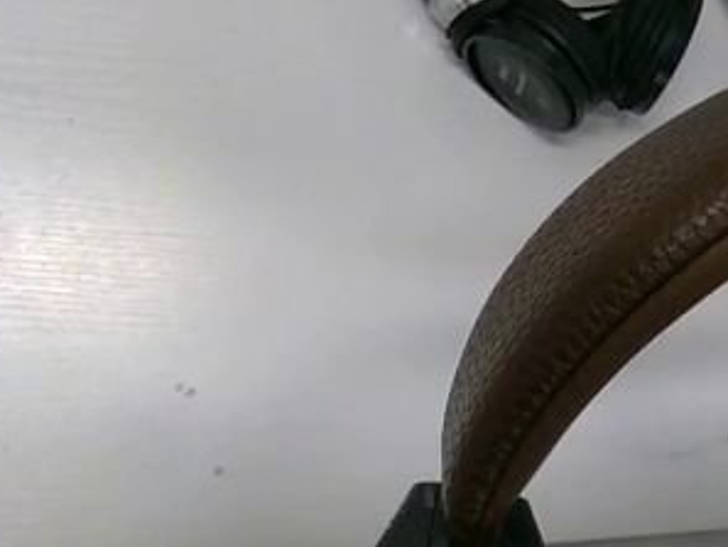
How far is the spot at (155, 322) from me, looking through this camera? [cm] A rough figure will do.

45 centimetres.

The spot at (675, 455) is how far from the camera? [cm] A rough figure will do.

51 centimetres.

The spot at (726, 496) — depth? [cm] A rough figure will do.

51 centimetres.

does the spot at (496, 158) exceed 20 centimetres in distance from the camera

Yes.

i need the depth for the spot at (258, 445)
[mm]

459 millimetres.

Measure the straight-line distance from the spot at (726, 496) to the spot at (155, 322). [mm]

318 millimetres.

